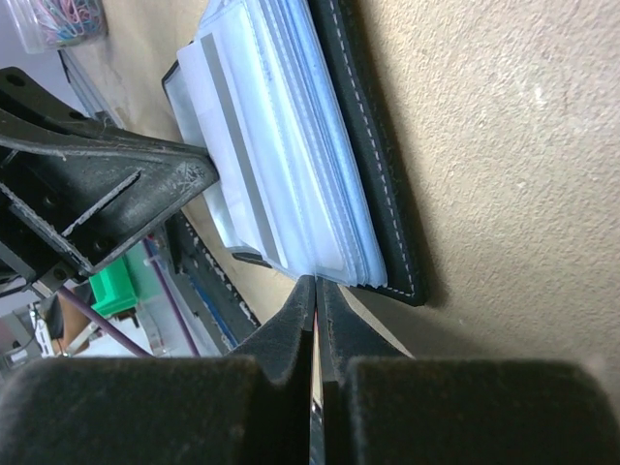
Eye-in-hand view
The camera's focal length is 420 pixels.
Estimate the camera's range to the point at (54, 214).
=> Roughly 19.9 centimeters
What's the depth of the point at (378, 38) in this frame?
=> Roughly 9.7 centimeters
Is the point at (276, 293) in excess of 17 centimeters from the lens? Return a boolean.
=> True
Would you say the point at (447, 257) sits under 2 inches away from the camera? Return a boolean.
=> False
